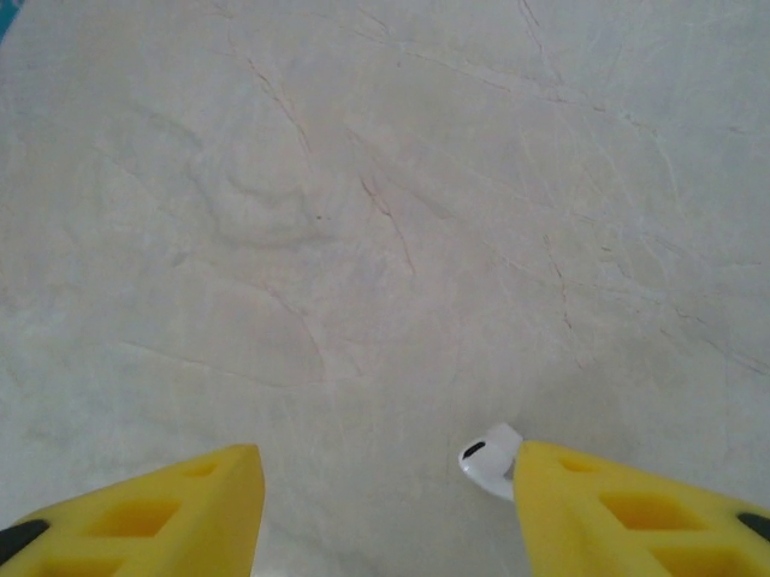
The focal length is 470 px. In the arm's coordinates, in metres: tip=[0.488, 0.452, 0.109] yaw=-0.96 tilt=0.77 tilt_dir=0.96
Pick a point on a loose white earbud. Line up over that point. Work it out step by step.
Loose white earbud: pixel (489, 460)
Where the gripper would land: (462, 443)
Error right in the picture ≈ 0.010 m
Error up in the picture ≈ -0.005 m
Picture right, in the arm's axes = (cos(yaw), sin(yaw)) = (cos(-0.96), sin(-0.96)) = (0.574, -0.819)
Picture up, in the arm's axes = (-sin(yaw), cos(yaw)) = (0.819, 0.574)
Move = error right × picture right + error up × picture up = 0.010 × (0.574, -0.819) + (-0.005) × (0.819, 0.574) = (0.002, -0.011) m
Target = tip + move = (0.488, 0.452) + (0.002, -0.011) = (0.490, 0.441) m
Length of the move = √(0.002² + (-0.011)²) = 0.011 m
Already lined up (within 0.02 m)? 0.011 < 0.02, so yes
